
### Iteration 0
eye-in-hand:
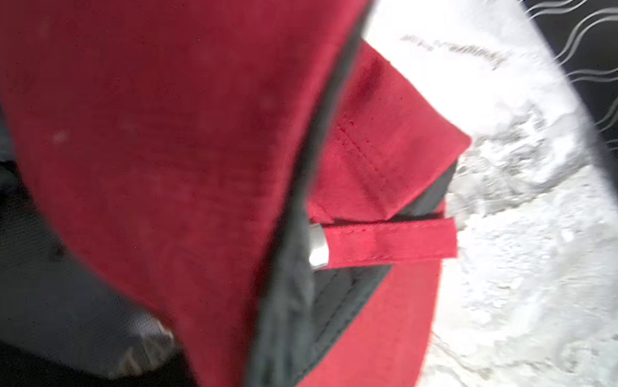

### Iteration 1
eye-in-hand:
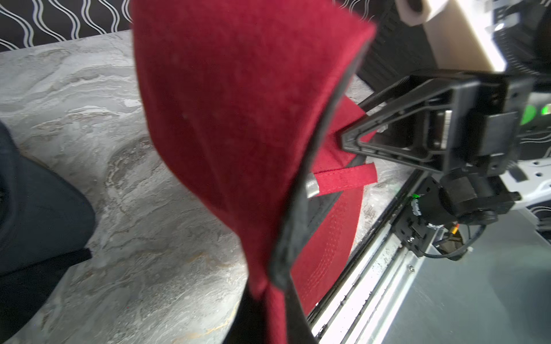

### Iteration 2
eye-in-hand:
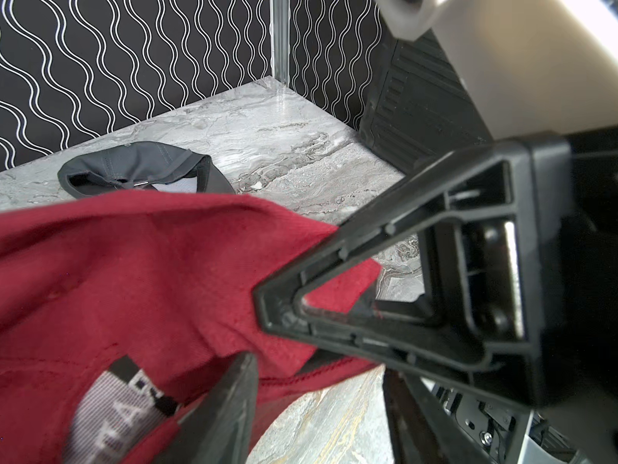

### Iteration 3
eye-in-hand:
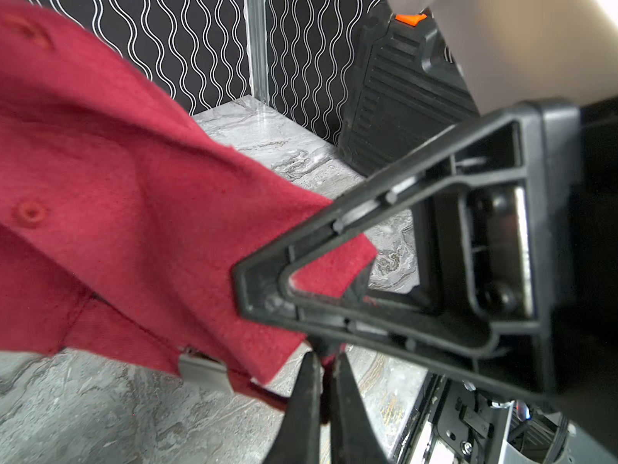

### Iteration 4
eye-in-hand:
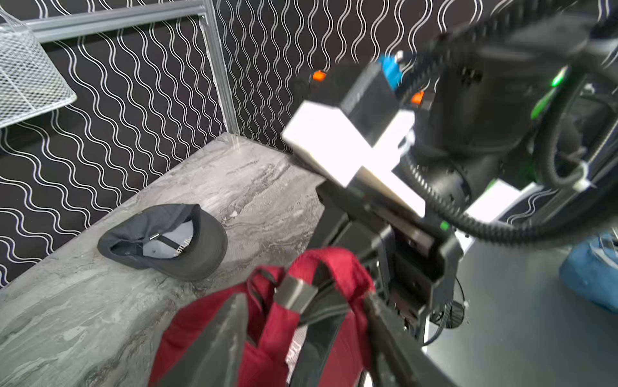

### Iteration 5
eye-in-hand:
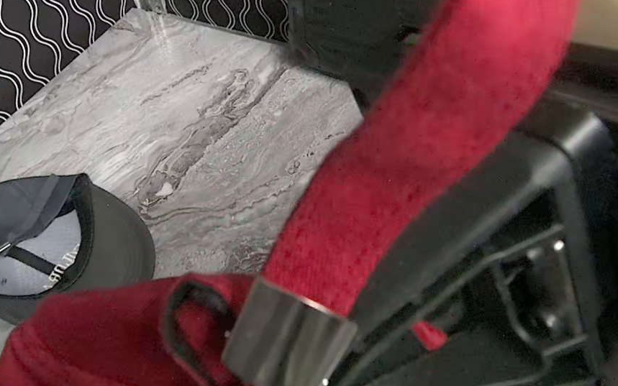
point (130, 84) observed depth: 27.7 in
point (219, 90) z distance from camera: 26.8 in
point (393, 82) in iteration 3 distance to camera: 16.6 in
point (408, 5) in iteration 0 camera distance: 12.5 in
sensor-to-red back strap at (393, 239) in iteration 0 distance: 6.1 in
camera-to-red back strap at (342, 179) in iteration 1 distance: 5.9 in
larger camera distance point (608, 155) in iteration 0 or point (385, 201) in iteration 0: Point (608, 155) in iteration 0
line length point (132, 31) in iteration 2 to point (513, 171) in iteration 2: 26.4 in
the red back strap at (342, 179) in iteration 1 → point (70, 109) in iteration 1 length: 19.2 in
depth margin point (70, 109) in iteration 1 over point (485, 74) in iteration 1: 8.8 in
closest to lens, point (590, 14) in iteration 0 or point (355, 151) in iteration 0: Point (355, 151) in iteration 0
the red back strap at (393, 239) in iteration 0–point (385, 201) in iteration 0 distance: 0.6 in
